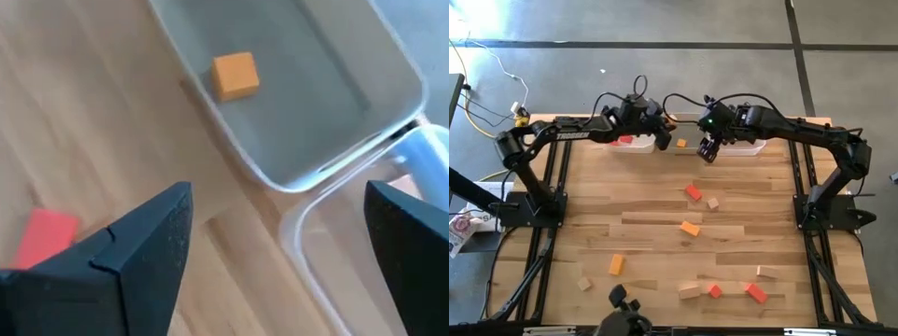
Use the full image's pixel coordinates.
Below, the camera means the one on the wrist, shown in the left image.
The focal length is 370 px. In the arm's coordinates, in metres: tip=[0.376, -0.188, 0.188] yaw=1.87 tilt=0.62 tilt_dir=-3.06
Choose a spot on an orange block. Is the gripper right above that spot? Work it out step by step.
Orange block: pixel (235, 76)
Where the gripper would land: (222, 215)
Error right in the image ≈ 0.006 m
Error up in the image ≈ 0.107 m
Image right, in the arm's axes = (cos(yaw), sin(yaw)) = (cos(1.87), sin(1.87)) = (-0.295, 0.956)
Image up, in the arm's axes = (-sin(yaw), cos(yaw)) = (-0.956, -0.295)
Move = error right × image right + error up × image up = 0.006 × (-0.295, 0.956) + 0.107 × (-0.956, -0.295) = (-0.104, -0.026) m
New position = tip + move = (0.376, -0.188) + (-0.104, -0.026) = (0.272, -0.214) m
Length of the move = √((-0.104)² + (-0.026)²) = 0.107 m
Lined up (within 0.02 m)? 0.107 ≥ 0.02, so no
